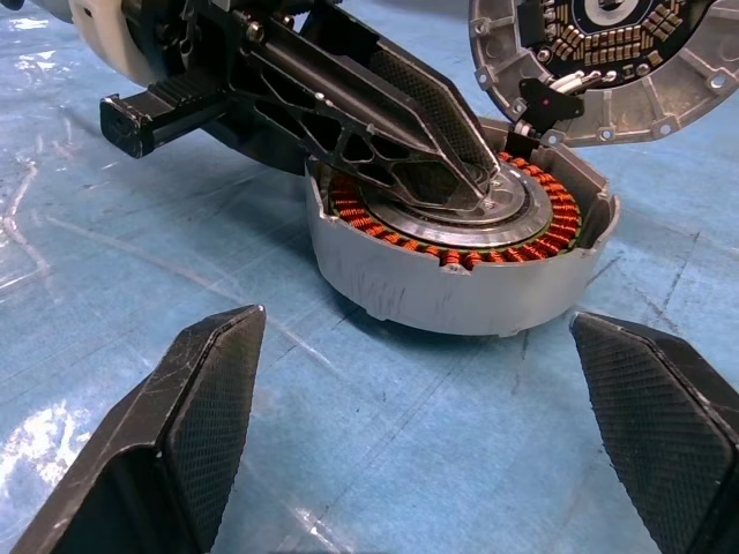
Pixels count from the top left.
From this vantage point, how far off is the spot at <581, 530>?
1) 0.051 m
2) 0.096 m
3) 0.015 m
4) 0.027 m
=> 2) 0.096 m
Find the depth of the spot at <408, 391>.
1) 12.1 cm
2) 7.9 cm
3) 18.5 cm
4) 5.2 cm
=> 1) 12.1 cm
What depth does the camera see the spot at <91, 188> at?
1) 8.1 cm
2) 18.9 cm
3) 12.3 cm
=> 2) 18.9 cm
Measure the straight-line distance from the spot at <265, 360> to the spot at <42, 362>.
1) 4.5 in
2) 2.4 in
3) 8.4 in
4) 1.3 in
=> 2) 2.4 in
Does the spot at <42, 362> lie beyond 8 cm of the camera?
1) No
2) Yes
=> 2) Yes
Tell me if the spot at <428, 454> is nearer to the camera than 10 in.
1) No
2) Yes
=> 2) Yes
